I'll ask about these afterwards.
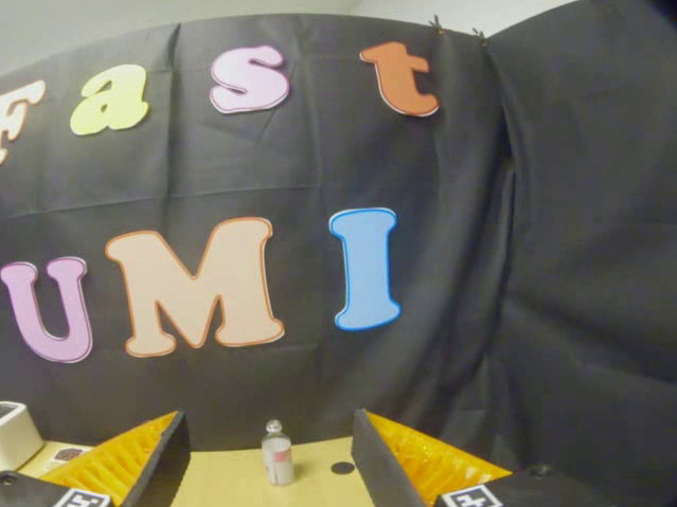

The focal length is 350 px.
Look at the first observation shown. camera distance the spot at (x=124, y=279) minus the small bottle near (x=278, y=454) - 4.6 inches.
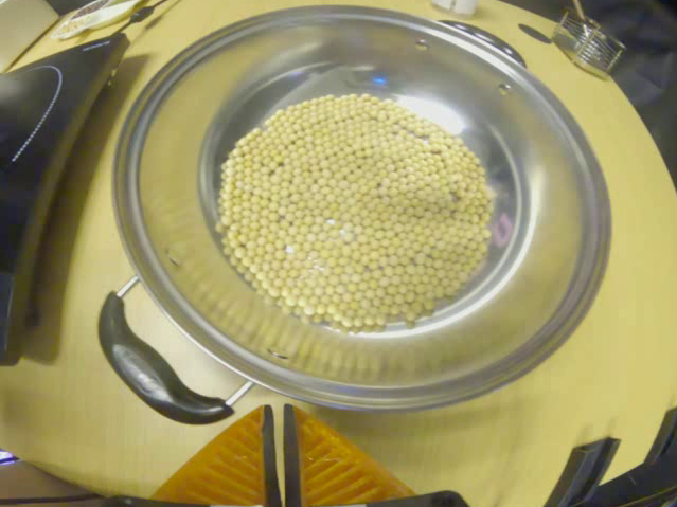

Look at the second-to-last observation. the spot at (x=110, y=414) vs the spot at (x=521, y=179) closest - The spot at (x=110, y=414).
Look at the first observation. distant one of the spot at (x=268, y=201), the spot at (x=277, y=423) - The spot at (x=268, y=201).
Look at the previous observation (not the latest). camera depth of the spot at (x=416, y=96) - 36.3 inches.
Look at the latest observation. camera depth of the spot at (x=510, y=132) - 8.6 inches.
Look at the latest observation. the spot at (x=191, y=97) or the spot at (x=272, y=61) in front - The spot at (x=191, y=97).
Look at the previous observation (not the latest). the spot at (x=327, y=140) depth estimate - 33.9 inches.
